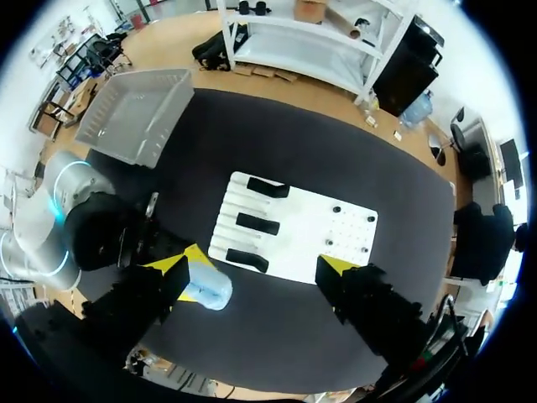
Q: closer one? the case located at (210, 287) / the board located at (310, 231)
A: the case
